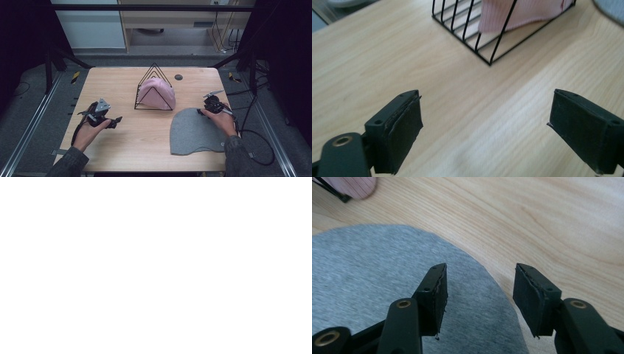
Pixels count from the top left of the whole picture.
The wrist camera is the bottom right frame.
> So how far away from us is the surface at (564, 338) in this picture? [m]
The depth is 0.063 m.
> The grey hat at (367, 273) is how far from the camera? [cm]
It's roughly 12.4 cm from the lens.
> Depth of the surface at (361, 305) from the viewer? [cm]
That's 11.8 cm.
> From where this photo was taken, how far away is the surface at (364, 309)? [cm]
The depth is 11.7 cm.
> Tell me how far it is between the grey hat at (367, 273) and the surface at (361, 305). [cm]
approx 2.5 cm
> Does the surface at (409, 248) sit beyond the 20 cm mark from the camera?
no
